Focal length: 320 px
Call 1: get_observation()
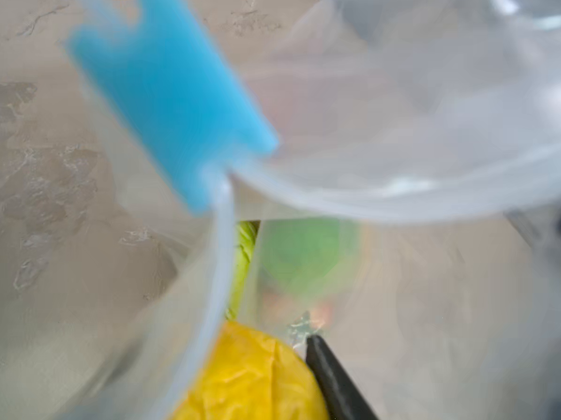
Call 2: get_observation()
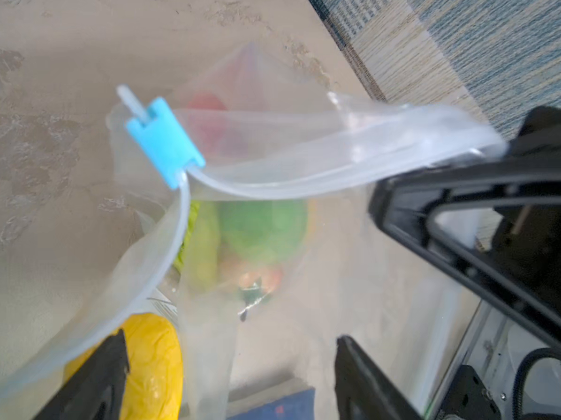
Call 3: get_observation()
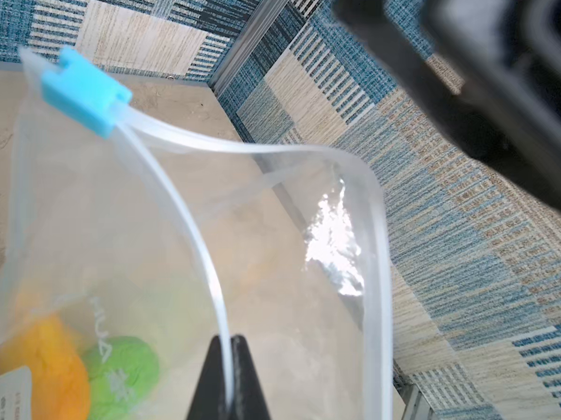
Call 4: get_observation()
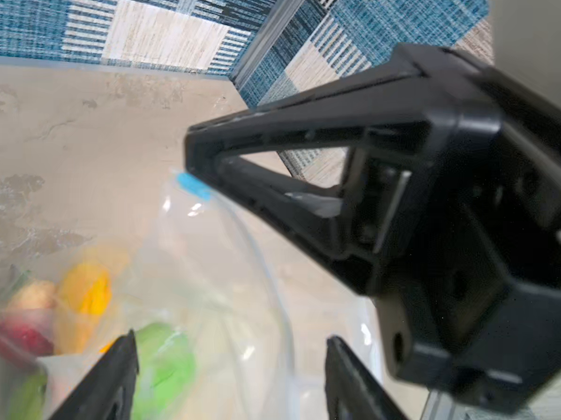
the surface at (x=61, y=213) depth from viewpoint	335 millimetres.
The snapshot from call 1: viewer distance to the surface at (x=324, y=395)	87 millimetres.
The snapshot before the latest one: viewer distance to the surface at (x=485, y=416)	627 millimetres.
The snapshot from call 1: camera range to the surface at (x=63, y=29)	279 millimetres.
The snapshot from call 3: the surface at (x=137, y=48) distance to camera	533 millimetres.
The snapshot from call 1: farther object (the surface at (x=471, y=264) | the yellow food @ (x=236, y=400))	The surface at (x=471, y=264).
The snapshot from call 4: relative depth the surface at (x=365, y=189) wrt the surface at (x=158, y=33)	-432 millimetres.
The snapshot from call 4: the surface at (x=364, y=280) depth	116 millimetres.
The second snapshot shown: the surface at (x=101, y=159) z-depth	273 millimetres.
